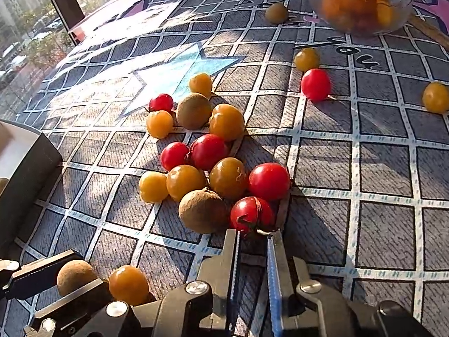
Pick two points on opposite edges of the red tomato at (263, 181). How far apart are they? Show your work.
Physical size ≈ 2.2 cm
Endpoints: (248, 181), (290, 181)
Apparent size = 290 - 248 = 42 px
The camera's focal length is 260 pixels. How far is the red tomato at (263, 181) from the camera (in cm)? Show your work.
Depth = focal length * physical size / apparent size = 260 * 2.2 / 42 = 13.6 cm
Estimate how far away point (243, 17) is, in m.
0.293
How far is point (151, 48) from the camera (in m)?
0.301
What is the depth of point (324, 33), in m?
0.247
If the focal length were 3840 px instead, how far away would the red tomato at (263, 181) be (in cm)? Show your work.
Depth = focal length * physical size / apparent size = 3840 * 2.2 / 42 = 201.1 cm
